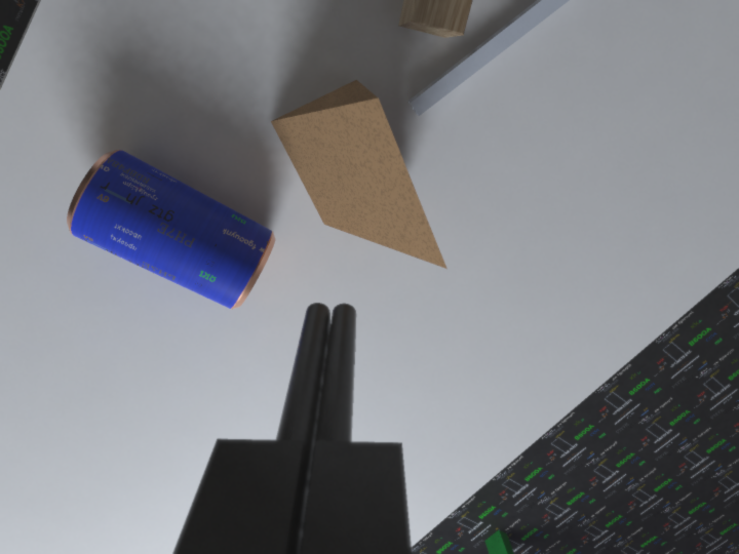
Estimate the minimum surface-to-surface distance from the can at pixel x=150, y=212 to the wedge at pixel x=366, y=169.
3.9 centimeters
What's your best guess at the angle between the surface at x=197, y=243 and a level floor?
25 degrees
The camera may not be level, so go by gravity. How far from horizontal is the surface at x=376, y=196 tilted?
66 degrees
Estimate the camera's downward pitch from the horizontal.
64 degrees
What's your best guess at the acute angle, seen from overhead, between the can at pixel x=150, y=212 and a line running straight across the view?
33 degrees
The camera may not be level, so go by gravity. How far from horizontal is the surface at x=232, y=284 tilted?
1 degree
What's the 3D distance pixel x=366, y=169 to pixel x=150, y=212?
14.8 centimeters
